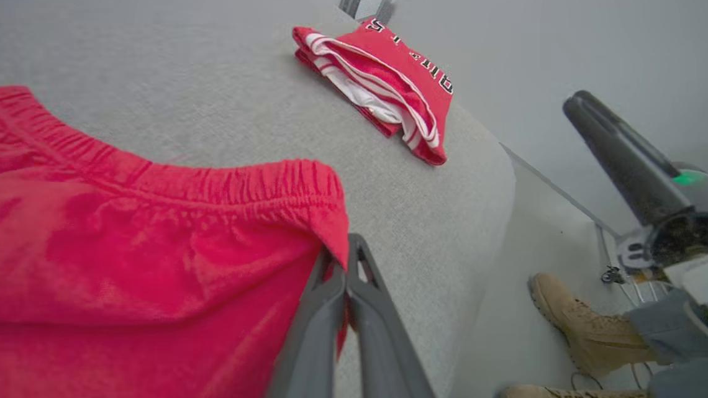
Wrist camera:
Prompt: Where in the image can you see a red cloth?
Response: <110, 244>

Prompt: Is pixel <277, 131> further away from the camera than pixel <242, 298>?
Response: yes

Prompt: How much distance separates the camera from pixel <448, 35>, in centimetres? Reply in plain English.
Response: In camera coordinates, pixel <448, 35> has a depth of 99.9cm.

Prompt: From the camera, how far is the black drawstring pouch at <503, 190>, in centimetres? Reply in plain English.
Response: This photo doesn't show any black drawstring pouch.

